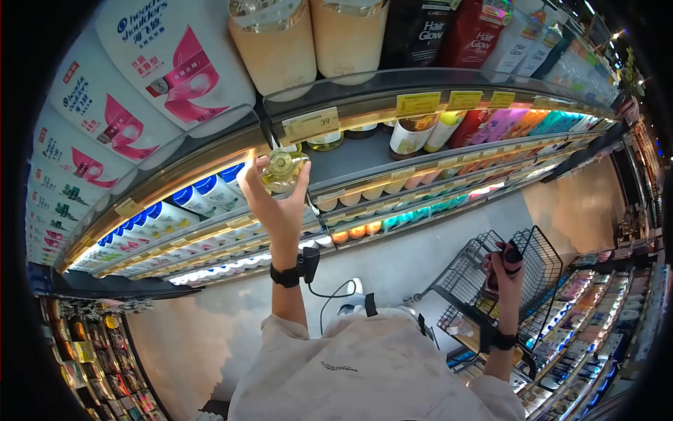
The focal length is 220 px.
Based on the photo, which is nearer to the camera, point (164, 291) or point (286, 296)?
point (286, 296)

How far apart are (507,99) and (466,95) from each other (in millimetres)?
107

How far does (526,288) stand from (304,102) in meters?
1.313

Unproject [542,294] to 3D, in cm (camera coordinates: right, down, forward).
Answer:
(106.8, 43.9, 78.3)

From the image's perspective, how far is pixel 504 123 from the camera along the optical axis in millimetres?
421

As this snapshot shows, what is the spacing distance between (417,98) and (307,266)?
0.330 metres

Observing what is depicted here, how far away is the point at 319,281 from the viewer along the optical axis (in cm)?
155.8

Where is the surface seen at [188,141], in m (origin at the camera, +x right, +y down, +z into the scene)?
(-0.212, -0.096, 0.209)

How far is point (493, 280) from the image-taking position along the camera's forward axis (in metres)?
0.355

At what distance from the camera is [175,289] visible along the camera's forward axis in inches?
43.80

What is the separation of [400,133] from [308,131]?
0.217m

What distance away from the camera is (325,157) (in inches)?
20.87

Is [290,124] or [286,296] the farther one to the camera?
[286,296]

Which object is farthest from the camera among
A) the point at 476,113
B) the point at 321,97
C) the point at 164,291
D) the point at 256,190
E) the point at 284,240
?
the point at 164,291

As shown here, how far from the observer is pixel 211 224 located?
46.3 cm

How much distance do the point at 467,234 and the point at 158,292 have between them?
2.355m

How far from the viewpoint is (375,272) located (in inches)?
59.84

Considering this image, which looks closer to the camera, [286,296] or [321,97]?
[321,97]

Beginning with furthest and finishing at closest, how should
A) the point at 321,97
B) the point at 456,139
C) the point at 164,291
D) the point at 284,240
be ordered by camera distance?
the point at 164,291, the point at 456,139, the point at 284,240, the point at 321,97

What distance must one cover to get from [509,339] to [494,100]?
0.459 meters

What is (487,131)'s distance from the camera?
447 millimetres

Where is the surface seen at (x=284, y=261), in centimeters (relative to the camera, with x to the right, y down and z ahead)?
(-11.1, 7.6, 33.7)

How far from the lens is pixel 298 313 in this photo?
38.0 centimetres
